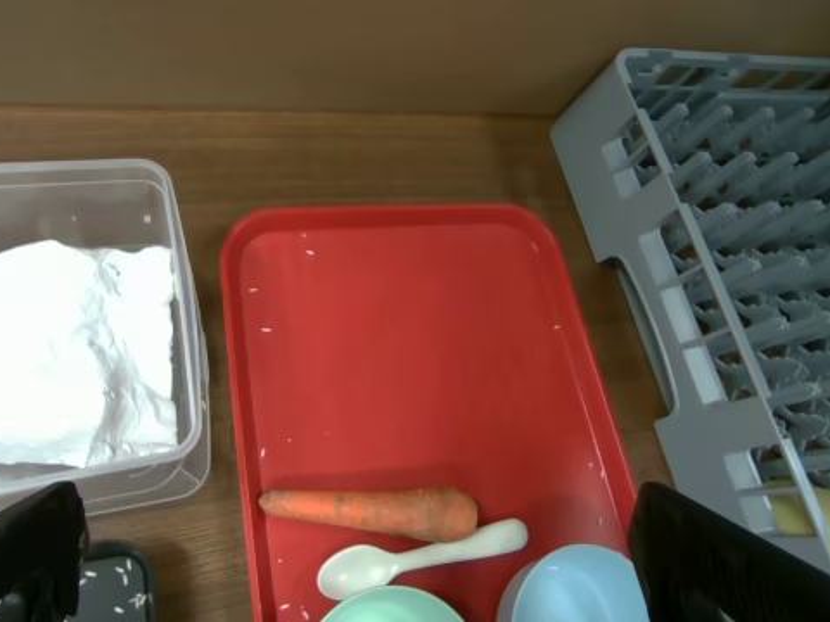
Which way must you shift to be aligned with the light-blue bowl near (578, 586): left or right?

right

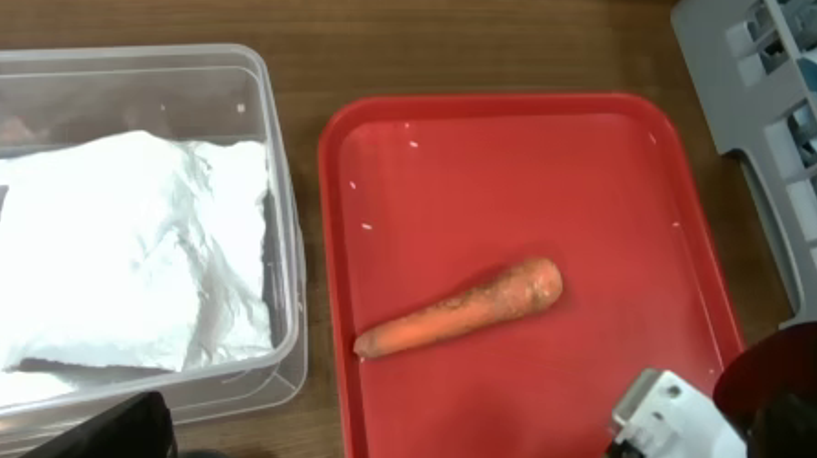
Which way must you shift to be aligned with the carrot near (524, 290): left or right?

right

